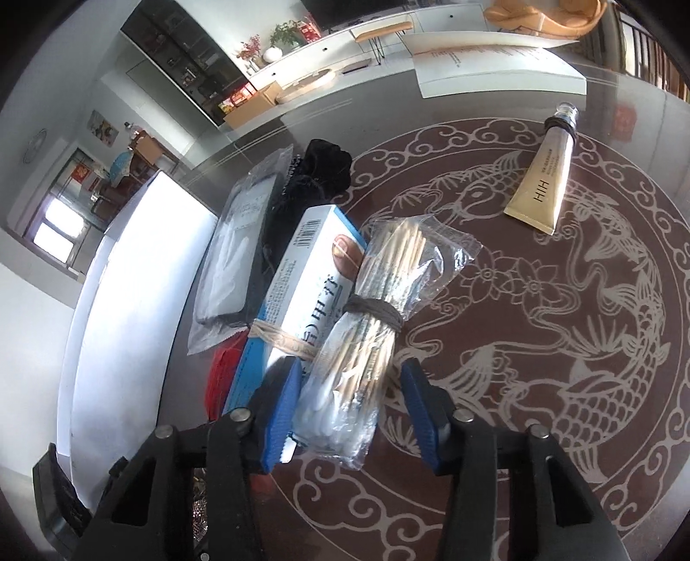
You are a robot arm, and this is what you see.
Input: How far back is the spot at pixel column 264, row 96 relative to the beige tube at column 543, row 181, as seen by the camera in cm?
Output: Around 174.9 cm, I think.
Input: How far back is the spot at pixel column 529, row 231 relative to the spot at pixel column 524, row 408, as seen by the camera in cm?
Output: Around 3.0 cm, I think.
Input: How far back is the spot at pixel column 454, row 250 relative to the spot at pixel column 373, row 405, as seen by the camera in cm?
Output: Around 2.7 cm, I think.
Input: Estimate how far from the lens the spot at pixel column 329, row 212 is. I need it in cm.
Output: 13.5 cm, roughly.
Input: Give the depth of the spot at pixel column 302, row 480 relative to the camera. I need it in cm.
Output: Approximately 12.1 cm.
